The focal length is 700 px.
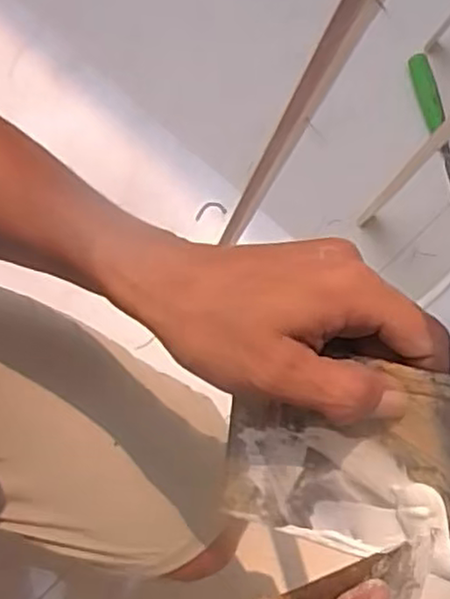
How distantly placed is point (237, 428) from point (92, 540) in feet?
0.651

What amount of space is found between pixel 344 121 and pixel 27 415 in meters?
0.642

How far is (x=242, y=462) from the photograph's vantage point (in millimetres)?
319

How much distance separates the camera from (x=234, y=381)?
0.270 metres

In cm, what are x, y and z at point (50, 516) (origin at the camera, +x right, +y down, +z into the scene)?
(-11.5, 14.3, 46.4)

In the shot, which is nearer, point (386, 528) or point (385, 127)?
point (386, 528)

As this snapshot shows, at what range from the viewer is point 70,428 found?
0.451m

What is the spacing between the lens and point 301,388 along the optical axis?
25.8cm

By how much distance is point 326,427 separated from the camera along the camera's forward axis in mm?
300

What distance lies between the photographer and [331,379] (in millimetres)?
259

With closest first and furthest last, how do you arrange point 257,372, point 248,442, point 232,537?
1. point 257,372
2. point 248,442
3. point 232,537

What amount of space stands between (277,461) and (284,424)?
0.72 inches

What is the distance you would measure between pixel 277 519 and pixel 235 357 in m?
0.098

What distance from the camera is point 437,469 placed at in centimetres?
28.4

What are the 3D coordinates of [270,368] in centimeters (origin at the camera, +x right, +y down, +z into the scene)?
(1.7, 2.6, 25.8)

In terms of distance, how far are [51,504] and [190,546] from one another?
95mm

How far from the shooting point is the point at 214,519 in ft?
1.465

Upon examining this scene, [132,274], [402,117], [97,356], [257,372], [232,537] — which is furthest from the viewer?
[402,117]

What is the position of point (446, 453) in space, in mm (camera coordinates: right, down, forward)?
(90, 63, 280)

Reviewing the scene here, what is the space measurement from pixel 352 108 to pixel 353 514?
721 mm

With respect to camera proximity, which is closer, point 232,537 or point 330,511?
point 330,511

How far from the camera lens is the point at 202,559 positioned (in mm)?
451

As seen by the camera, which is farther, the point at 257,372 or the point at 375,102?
the point at 375,102
